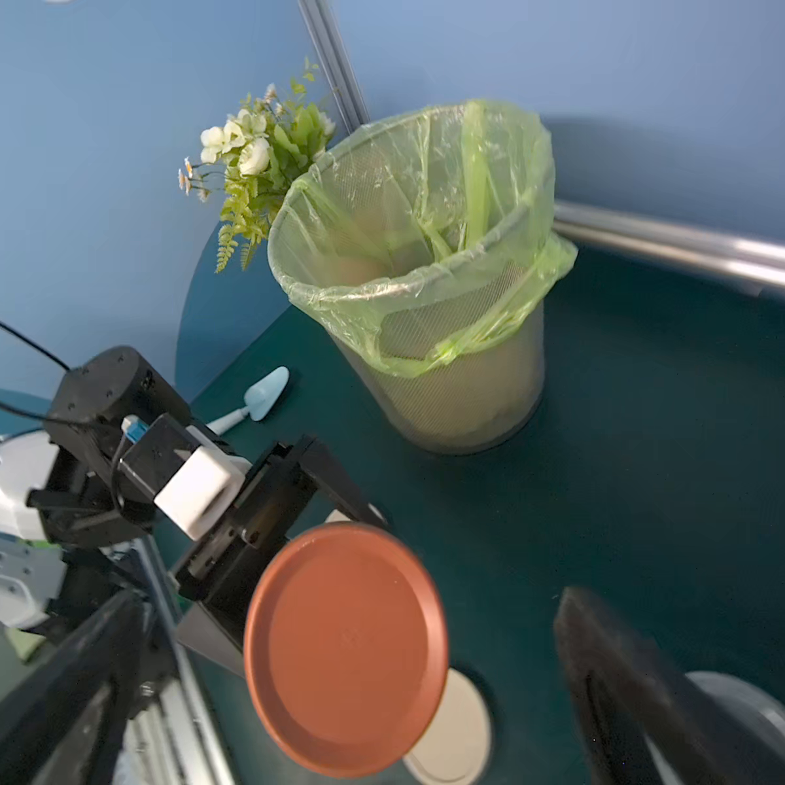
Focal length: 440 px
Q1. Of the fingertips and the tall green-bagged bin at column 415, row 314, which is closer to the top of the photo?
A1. the tall green-bagged bin at column 415, row 314

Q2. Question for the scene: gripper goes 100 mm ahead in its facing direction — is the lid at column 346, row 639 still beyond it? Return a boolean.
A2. false

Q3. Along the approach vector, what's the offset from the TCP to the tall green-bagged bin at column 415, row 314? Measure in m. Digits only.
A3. 0.262

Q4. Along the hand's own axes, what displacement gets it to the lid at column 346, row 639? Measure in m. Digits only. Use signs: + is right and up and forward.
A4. (0.002, -0.075, 0.047)

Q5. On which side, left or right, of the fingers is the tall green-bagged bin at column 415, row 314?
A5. right

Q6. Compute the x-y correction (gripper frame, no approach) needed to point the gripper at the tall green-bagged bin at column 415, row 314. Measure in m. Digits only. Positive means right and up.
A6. (0.056, -0.029)

